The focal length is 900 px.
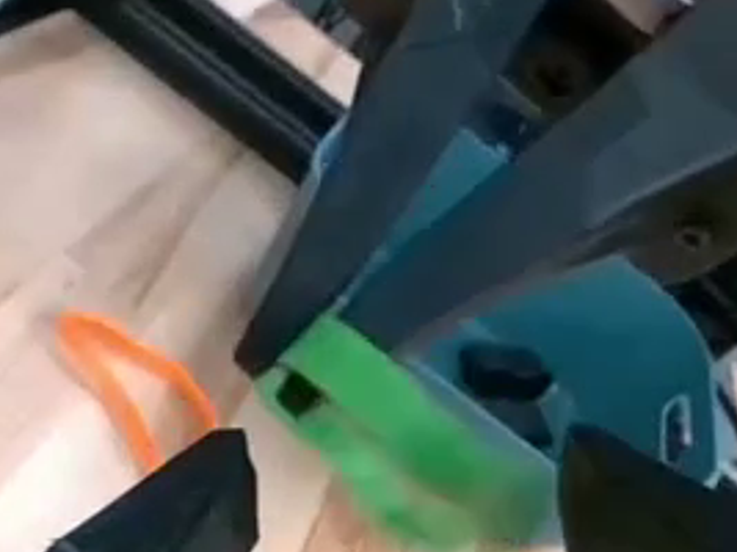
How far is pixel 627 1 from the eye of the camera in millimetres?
129

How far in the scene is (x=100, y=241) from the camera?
1.181ft

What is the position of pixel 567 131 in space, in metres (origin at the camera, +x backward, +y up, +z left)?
(-0.103, 0.016, -0.022)

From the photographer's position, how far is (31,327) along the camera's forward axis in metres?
0.310

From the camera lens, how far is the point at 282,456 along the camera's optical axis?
0.338m

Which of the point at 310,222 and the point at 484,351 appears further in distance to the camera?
the point at 484,351

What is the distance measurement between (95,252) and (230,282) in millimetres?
62

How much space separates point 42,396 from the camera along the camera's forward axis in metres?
0.293

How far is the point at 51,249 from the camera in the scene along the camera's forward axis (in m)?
0.341

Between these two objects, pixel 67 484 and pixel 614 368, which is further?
pixel 614 368

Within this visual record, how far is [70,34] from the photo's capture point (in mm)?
450

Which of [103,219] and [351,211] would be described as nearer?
[351,211]

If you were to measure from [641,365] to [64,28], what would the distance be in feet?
1.091

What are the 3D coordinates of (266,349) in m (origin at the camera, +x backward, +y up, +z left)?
(-0.092, -0.008, 0.011)

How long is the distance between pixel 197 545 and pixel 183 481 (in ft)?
0.036

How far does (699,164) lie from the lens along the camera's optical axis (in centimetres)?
10.4

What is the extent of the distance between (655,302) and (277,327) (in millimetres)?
382

